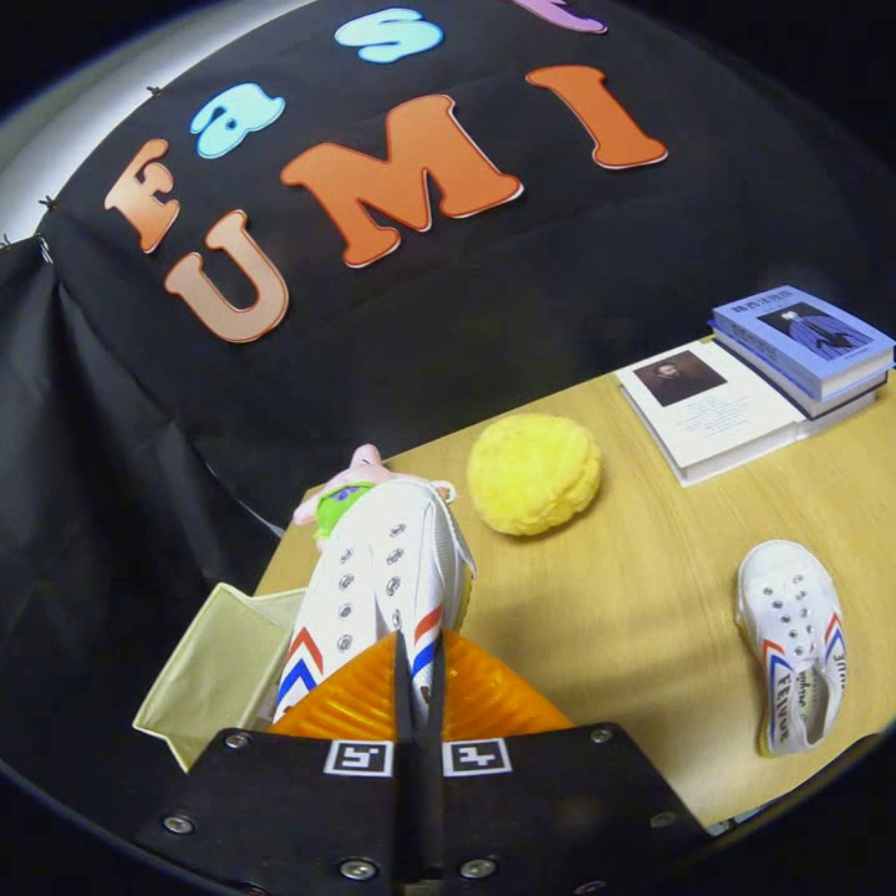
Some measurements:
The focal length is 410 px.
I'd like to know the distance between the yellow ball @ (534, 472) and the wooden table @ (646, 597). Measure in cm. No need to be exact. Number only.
18
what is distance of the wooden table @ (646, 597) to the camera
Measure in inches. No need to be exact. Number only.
12
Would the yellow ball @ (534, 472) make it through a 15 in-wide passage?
yes
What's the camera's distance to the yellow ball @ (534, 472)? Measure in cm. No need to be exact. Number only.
41
